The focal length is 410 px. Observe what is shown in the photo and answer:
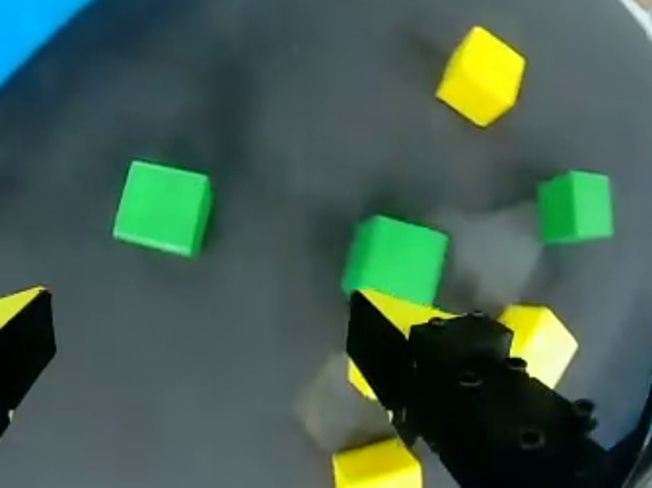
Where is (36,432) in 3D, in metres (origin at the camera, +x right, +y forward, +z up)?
(-0.126, 0.147, -0.101)

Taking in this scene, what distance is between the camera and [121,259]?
0.528 feet

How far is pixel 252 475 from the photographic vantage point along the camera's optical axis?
16.1 cm

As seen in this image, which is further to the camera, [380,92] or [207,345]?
[380,92]

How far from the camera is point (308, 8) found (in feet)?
0.603

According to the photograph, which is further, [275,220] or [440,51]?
[440,51]

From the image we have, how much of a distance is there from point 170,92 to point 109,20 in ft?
0.191

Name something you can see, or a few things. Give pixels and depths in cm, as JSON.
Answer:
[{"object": "green cubes", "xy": [160, 205], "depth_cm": 13.9}, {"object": "yellow cubes", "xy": [479, 74], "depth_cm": 16.5}]

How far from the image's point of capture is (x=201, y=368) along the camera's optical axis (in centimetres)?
16.2

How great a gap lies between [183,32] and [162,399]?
174 mm

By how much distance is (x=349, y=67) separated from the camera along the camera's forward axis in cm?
18.3

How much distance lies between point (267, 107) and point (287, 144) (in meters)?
0.020

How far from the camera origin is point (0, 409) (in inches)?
2.53

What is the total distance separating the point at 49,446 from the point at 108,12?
22.7 cm

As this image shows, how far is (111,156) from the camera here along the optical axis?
0.163m

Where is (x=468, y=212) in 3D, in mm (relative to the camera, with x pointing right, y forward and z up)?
(67, 185, 11)

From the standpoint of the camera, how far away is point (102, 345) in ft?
0.513
